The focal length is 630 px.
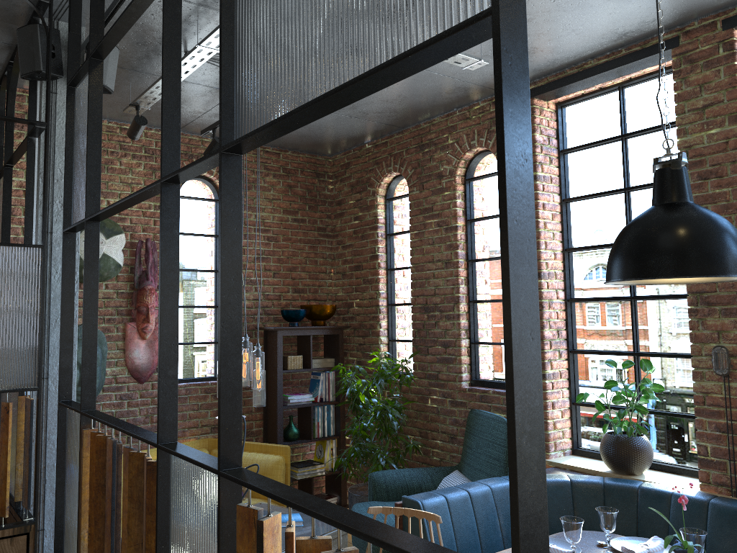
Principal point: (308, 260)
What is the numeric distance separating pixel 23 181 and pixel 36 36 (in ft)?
4.63

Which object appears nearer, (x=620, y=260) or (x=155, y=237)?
(x=620, y=260)

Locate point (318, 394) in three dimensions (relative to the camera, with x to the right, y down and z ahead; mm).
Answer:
(92, 1183, 5570)

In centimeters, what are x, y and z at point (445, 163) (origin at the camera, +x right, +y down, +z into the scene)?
(106, -75, 493)

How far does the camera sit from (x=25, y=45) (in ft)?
10.4

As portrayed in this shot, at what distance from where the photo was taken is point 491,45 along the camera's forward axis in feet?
12.3

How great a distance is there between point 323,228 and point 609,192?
2706 mm

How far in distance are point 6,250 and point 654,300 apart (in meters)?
3.62

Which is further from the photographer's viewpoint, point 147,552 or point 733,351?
point 733,351

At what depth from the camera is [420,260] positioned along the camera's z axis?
511 cm

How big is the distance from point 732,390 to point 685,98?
1.56 m

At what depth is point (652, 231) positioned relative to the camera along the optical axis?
2388 millimetres

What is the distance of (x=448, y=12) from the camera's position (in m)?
0.85

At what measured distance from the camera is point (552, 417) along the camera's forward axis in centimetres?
411

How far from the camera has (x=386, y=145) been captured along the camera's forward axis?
5.53m

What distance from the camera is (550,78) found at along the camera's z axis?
4.18 metres

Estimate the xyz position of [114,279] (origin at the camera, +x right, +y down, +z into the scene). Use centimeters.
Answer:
(-151, 15, 494)

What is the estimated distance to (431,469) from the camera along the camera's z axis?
449 cm

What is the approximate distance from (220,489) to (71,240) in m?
1.55

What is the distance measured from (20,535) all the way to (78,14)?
2.27 m

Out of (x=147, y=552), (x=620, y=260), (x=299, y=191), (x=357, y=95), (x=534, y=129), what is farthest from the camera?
(x=299, y=191)

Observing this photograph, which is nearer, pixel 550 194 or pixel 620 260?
pixel 620 260

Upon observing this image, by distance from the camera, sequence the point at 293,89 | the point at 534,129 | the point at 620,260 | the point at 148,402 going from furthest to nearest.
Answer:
the point at 148,402 > the point at 534,129 > the point at 620,260 > the point at 293,89
